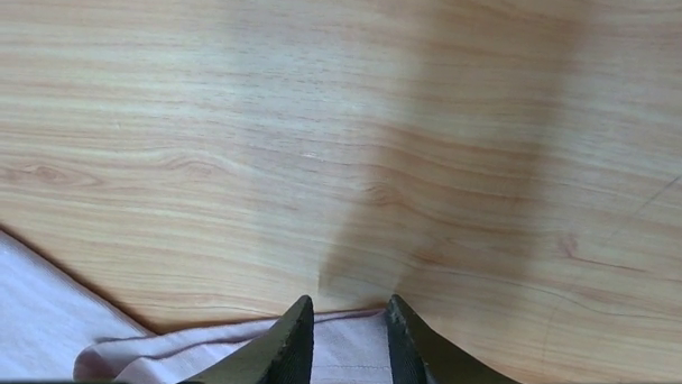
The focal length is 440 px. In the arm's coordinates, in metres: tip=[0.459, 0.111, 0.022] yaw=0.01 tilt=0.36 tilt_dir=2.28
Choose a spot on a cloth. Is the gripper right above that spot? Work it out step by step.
Cloth: at (61, 332)
Going straight down, the gripper lands at: (354, 295)
Offset right in the picture ≈ -0.152 m
Offset up in the picture ≈ -0.054 m
Picture right, in the arm's axes = (cos(yaw), sin(yaw)) = (cos(0.01), sin(0.01)) = (1.000, 0.010)
Picture up, in the arm's axes = (-sin(yaw), cos(yaw)) = (-0.010, 1.000)
Move = offset right * picture right + offset up * picture up = -0.152 * (1.000, 0.010) + (-0.054) * (-0.010, 1.000) = (-0.151, -0.056) m
Target = tip + move = (0.459, 0.111) + (-0.151, -0.056) = (0.308, 0.055) m
Length of the move = sqrt((-0.151)^2 + (-0.056)^2) = 0.161 m
Lined up (within 0.02 m)? 0.161 >= 0.02, so no
